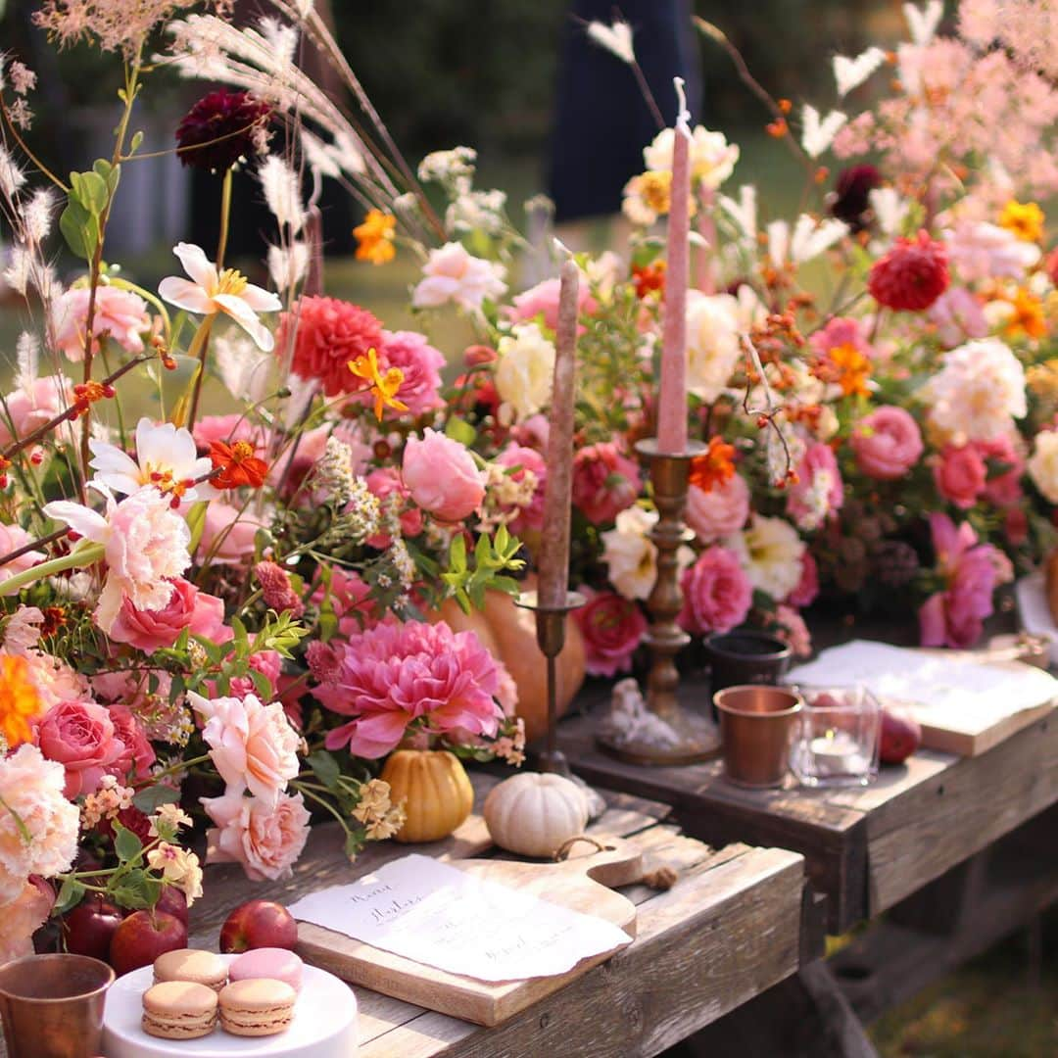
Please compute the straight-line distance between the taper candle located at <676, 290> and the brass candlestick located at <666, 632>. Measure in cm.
26.6 centimeters.
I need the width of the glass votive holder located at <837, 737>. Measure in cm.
6.1 centimeters.
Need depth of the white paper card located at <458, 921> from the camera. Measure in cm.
158.6 centimeters.
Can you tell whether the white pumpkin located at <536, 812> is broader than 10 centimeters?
No.
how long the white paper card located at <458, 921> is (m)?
0.213 meters.
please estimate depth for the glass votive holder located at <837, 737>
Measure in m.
1.901 meters.
